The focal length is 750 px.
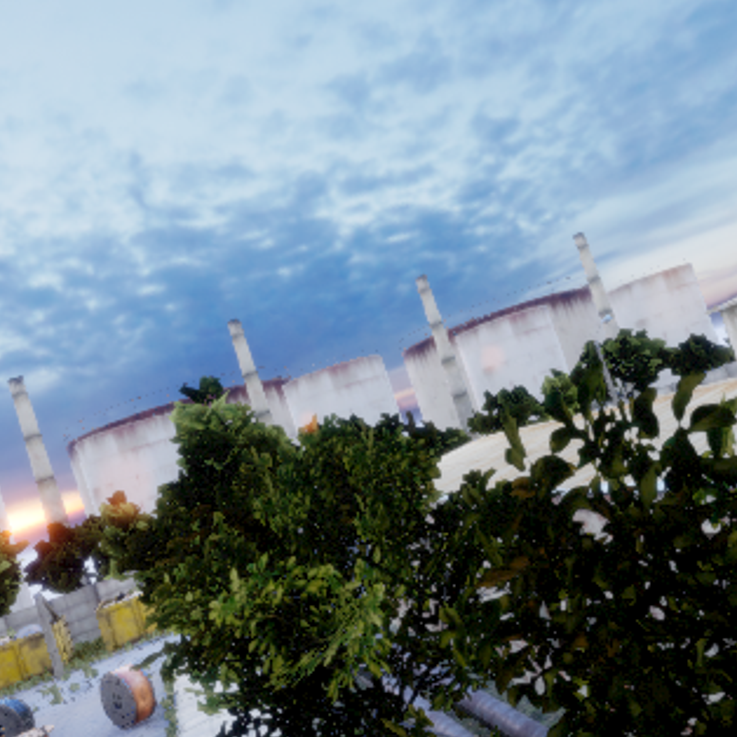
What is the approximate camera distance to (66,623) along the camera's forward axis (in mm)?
48332

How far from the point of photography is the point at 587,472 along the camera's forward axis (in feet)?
47.6

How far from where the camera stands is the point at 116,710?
88.2ft

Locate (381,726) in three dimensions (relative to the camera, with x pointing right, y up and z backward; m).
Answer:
(0.18, -4.62, -9.44)

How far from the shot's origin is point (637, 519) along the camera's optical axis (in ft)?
7.53

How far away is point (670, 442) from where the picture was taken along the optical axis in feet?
9.10

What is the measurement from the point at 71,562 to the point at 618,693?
189 feet

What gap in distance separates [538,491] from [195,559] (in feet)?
32.0

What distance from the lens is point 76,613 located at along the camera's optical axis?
50742 millimetres

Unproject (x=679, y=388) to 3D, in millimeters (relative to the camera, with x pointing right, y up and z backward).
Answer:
(915, -68, -2177)

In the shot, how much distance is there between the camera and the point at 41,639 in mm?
43530

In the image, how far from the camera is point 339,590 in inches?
363

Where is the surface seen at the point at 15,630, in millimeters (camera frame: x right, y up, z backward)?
(-23258, -17506, -49622)

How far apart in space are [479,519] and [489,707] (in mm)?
13698

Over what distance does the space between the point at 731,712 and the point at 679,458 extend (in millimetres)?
913

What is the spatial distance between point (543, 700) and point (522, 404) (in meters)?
63.6

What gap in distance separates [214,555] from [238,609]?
207 cm

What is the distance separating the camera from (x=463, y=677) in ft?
32.6
